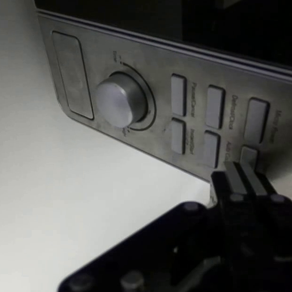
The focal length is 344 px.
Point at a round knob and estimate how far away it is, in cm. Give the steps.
Location: (120, 99)
Opposite edges: (105, 79), (136, 122)
Span in pixels = sqrt((136 - 105)^2 + (122 - 79)^2) = 53 px
Physical span ≈ 2.9 cm
Depth = focal length * physical span / span in pixels = 344 * 2.9 / 53 = 18.8 cm
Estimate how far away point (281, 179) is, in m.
0.168
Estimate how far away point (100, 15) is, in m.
0.183
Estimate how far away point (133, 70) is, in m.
0.189
